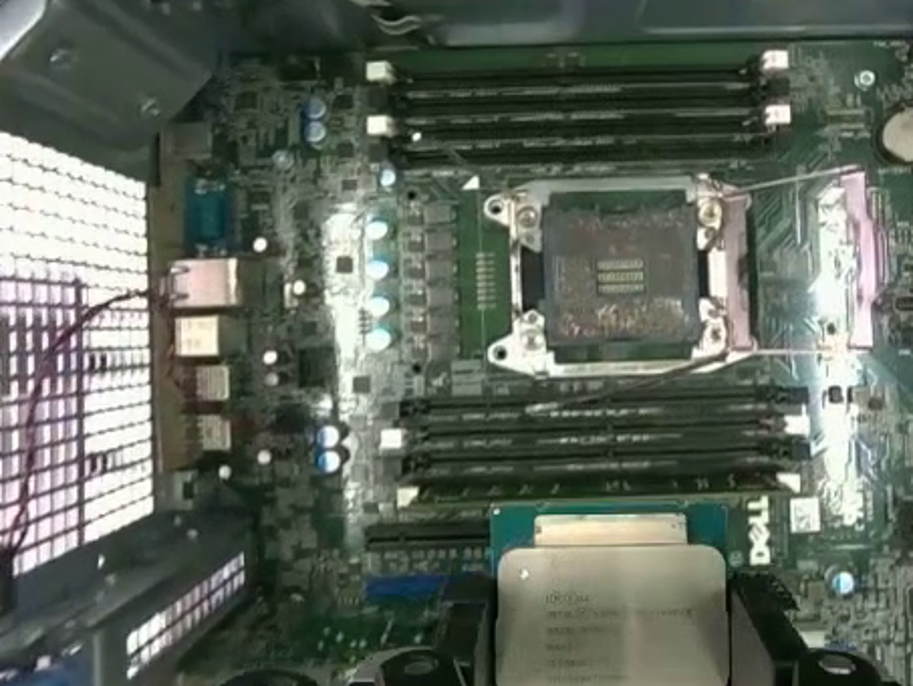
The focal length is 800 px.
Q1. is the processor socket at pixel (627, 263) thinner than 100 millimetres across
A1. yep

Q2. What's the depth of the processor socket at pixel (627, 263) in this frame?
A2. 30.8 centimetres

